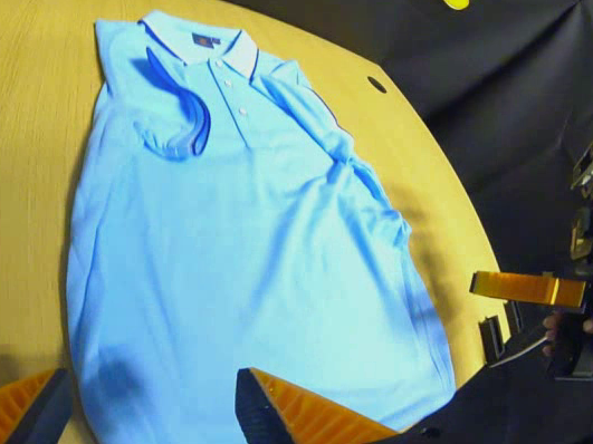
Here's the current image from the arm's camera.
Question: What's the depth of the spot at pixel [439, 184] in this frame?
Answer: Around 64.2 cm

Question: Give me the range from the camera to the spot at pixel [130, 127].
Answer: Around 24.1 cm

Question: Quick one: the spot at pixel [325, 307] or the spot at pixel [15, 415], which is farther out from the camera?
Answer: The spot at pixel [325, 307]

Question: Tell me how far into the scene the spot at pixel [5, 31] sits, measured from the camera.
Answer: Around 22.1 cm

Question: Tell me if the spot at pixel [395, 133] is farther away than the spot at pixel [147, 257].
Answer: Yep

